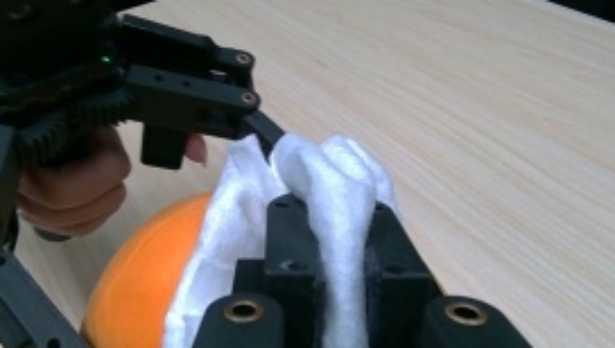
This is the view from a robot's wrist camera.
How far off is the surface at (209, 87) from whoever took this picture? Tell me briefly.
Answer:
Depth: 18 cm.
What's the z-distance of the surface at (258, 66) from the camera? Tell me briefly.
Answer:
Around 43 cm.
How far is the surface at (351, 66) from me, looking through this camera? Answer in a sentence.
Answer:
The surface at (351, 66) sits about 43 cm away.
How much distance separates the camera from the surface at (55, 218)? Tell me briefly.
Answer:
About 19 cm.
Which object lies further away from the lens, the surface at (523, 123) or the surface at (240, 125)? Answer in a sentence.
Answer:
It would be the surface at (523, 123).
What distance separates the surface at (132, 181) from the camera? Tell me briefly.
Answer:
About 32 cm from the camera.
